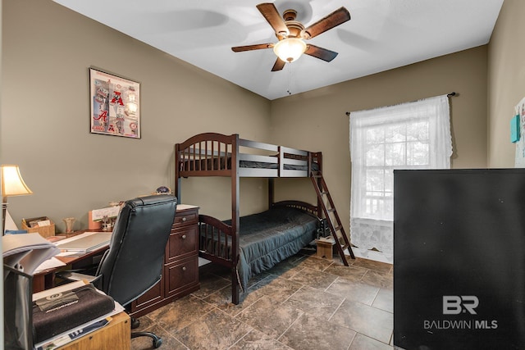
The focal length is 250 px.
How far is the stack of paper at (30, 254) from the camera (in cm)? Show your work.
Endpoints: (2, 252), (59, 252)
True size ~ 18.1 cm
Apparent size = 59 - 2 = 57 px
Depth = focal length * true size / apparent size = 250 * 18.1 / 57 = 79.4 cm
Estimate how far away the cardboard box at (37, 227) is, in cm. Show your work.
Endpoints: (22, 227), (55, 227)
True size ~ 26.1 cm
Apparent size = 55 - 22 = 33 px
Depth = focal length * true size / apparent size = 250 * 26.1 / 33 = 197.7 cm
